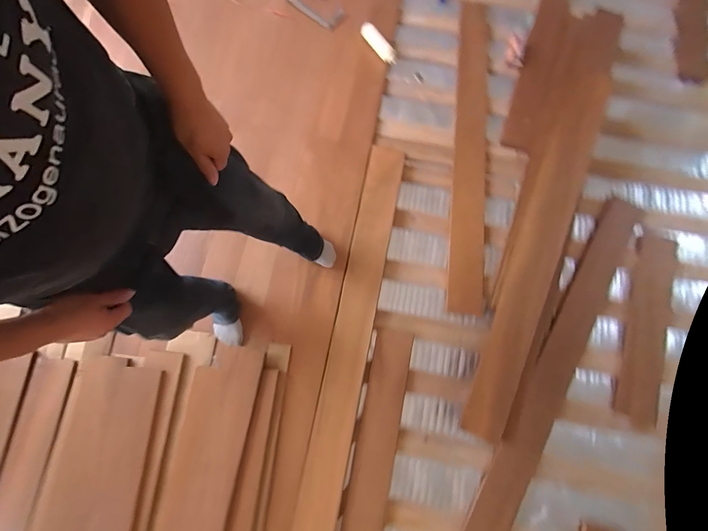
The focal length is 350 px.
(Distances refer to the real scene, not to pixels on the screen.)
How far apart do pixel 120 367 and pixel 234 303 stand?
0.472m

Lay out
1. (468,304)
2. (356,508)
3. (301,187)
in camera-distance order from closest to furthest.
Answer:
(356,508)
(468,304)
(301,187)

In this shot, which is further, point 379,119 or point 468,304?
point 379,119

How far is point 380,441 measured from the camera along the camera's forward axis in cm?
129.6

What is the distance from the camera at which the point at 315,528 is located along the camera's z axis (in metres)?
1.222

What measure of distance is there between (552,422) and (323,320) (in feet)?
3.166

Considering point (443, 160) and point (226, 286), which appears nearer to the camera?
point (226, 286)

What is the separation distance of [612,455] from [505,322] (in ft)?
1.976

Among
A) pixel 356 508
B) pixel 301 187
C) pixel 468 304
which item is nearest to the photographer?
pixel 356 508

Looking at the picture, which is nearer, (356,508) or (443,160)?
(356,508)

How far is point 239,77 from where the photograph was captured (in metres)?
1.804

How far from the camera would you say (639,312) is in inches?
55.50

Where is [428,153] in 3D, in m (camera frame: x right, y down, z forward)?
(0.334, -0.503, 1.553)

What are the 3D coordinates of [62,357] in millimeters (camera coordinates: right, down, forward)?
(-1085, 341, 1291)

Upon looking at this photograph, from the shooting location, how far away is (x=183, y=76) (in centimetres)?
48.9

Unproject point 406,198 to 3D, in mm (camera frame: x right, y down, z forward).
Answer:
(242, -308, 1598)

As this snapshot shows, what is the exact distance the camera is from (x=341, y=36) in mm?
1724

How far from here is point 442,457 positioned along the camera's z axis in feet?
4.119

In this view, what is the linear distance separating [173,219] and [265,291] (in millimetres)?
855

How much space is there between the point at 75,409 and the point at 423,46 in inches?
88.01

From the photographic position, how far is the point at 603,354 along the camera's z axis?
1366mm

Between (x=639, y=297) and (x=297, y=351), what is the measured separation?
142.1 cm

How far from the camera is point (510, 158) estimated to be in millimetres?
1590
